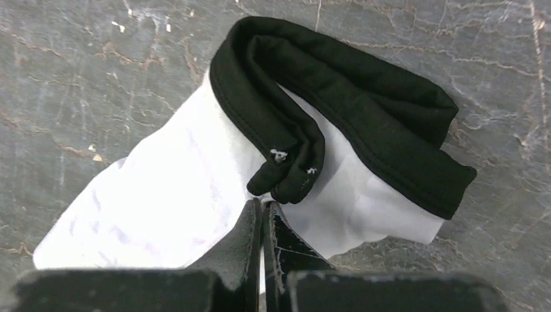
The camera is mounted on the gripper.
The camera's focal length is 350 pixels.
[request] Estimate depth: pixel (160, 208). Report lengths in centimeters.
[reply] 17.7 centimeters, roughly.
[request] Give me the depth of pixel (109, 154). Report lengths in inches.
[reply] About 8.3 inches.
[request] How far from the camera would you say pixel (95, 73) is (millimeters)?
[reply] The camera is 207 millimeters from pixel (95, 73).
